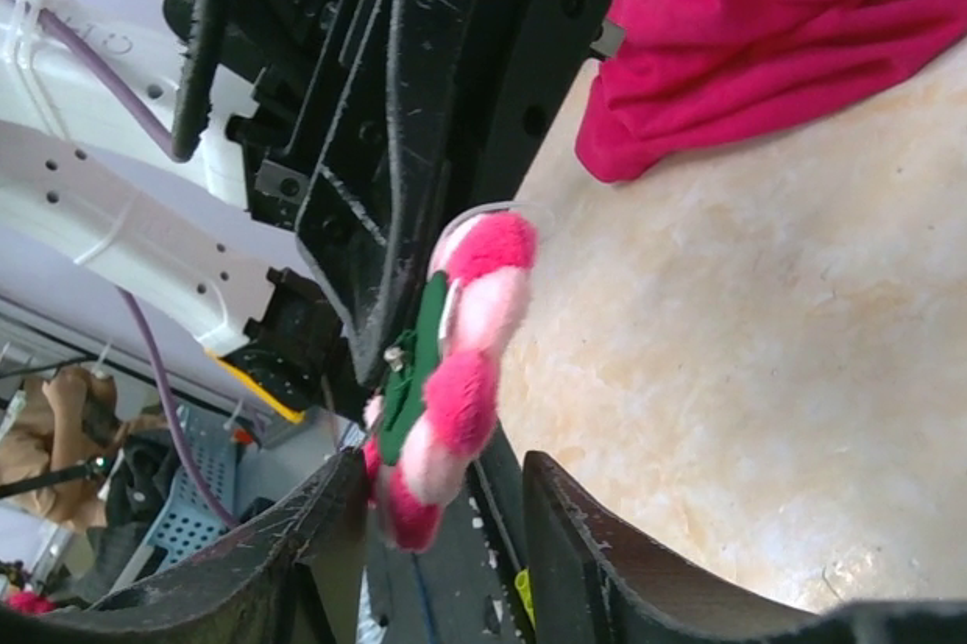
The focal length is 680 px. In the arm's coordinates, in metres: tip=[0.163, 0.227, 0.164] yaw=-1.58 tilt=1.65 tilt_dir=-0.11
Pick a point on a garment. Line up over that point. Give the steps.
Garment: pixel (741, 63)
Spot straight below the gripper: (441, 464)
Offset right in the image: about 0.096 m
Offset up in the image: about 0.265 m
Image right, in the arm's axes = (cos(yaw), sin(yaw)) = (cos(-1.58), sin(-1.58)) = (-0.009, -1.000)
Image up, in the arm's axes = (-sin(yaw), cos(yaw)) = (1.000, -0.009)
Move = offset right * image right + offset up * image up = 0.096 * (-0.009, -1.000) + 0.265 * (1.000, -0.009) = (0.264, -0.098) m
New position = tip + move = (0.163, 0.227) + (0.264, -0.098) = (0.427, 0.129) m
Length of the move = sqrt(0.264^2 + (-0.098)^2) = 0.282 m
Lined up before moving (within 0.02 m)? 0.282 >= 0.02, so no
